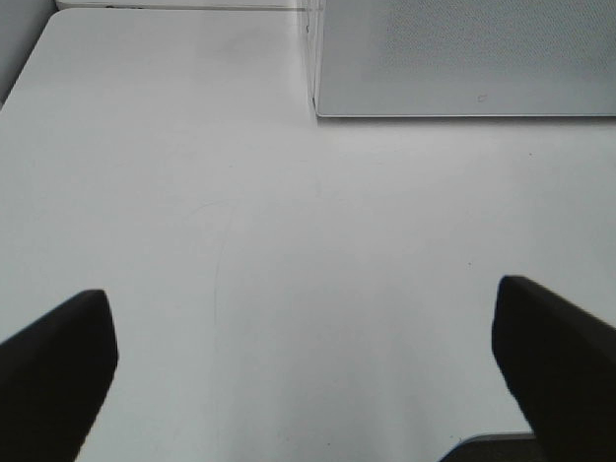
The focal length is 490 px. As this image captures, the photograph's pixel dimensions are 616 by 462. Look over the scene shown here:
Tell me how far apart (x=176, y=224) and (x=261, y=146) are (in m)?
0.128

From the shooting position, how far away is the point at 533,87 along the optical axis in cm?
49.8

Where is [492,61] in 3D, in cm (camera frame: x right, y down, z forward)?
(18.0, -16.6, 47.2)

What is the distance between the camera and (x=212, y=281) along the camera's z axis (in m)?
0.396

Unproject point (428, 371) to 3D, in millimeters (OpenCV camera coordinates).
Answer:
(85, 100, 353)

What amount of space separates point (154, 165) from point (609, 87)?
0.472 metres

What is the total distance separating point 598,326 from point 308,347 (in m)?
0.281

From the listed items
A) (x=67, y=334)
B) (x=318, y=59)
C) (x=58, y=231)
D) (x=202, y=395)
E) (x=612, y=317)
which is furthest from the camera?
(x=318, y=59)

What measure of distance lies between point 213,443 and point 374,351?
12.6 centimetres

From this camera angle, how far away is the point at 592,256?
420mm

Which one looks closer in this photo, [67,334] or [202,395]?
[67,334]

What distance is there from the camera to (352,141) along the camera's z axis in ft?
1.661

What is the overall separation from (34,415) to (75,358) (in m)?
0.015

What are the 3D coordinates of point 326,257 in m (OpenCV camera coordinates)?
(0.016, 0.023, 0.414)

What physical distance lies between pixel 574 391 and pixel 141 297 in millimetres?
342

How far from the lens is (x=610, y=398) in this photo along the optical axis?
82 millimetres

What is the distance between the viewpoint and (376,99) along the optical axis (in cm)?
50.0

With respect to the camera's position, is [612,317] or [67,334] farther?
[612,317]

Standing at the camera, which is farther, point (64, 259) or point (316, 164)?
point (316, 164)

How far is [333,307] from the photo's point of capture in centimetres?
38.3

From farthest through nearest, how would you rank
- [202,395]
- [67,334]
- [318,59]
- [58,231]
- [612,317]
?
[318,59] > [58,231] > [612,317] > [202,395] > [67,334]

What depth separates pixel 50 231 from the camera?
423mm

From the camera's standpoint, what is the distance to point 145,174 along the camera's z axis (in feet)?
1.548
